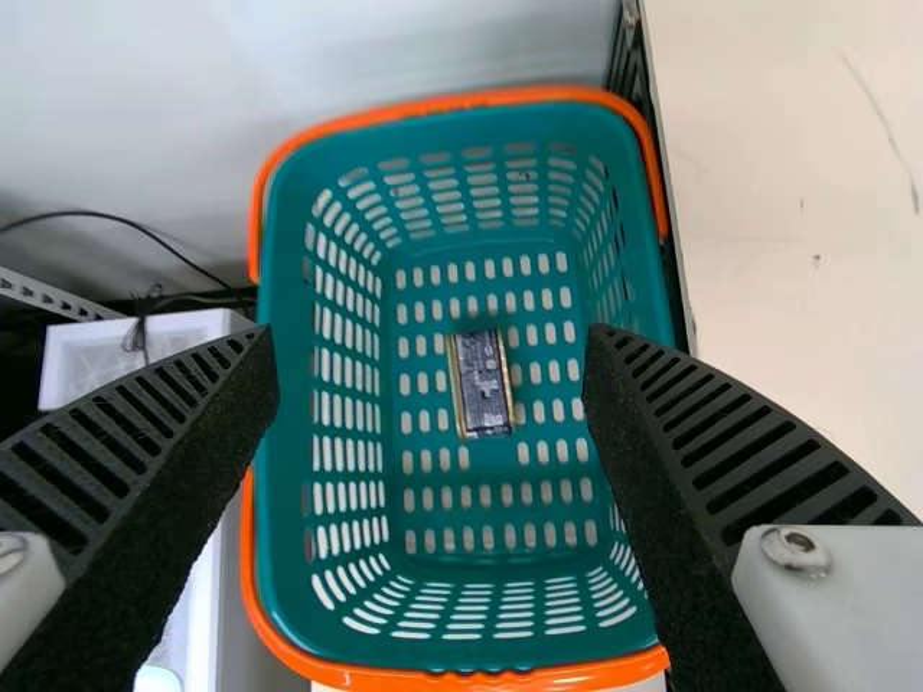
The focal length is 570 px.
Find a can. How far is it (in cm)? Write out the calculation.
Position in the image: (482, 384)
Endpoints: (474, 331), (487, 436)
Span in the image = sqrt((487 - 474)^2 + (436 - 331)^2) = 106 px
Real span ≈ 9.2 cm
Depth = focal length * real span / span in the image = 570 * 9.2 / 106 = 49.5 cm
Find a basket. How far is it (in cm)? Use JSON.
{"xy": [292, 434], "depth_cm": 38.2}
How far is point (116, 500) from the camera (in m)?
0.08
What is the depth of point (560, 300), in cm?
55.3
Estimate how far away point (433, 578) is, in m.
0.49
